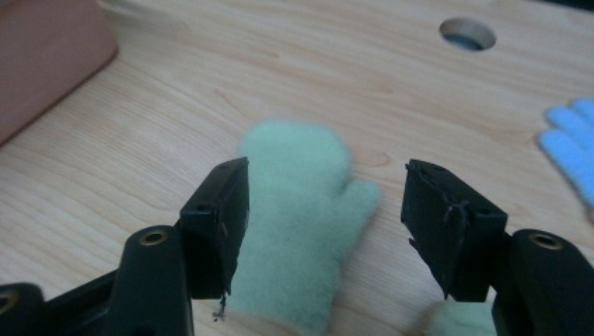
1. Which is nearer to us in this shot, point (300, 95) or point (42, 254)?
Point (42, 254) is closer.
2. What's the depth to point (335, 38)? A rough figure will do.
Its depth is about 0.27 metres.
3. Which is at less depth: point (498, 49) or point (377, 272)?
It looks like point (377, 272) is nearer.
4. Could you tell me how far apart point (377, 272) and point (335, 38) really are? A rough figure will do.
~0.20 metres
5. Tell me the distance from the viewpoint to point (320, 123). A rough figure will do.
It's 0.22 metres away.
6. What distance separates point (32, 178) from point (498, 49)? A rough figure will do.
Somewhere around 0.37 metres.
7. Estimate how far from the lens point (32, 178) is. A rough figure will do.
The camera is 0.19 metres from point (32, 178).
